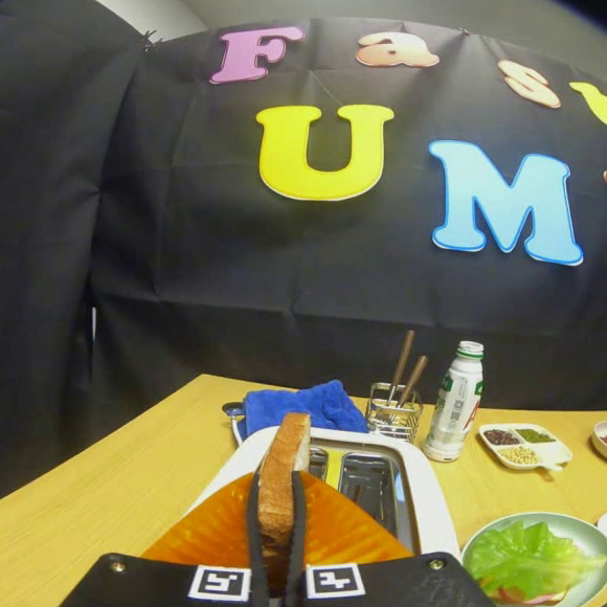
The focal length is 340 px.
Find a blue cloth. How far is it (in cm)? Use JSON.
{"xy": [323, 402], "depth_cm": 49.7}
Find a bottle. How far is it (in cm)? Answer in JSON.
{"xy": [463, 383], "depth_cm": 42.3}
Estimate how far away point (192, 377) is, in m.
0.82
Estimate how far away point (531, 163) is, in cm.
52.7
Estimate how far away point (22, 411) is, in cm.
66.3
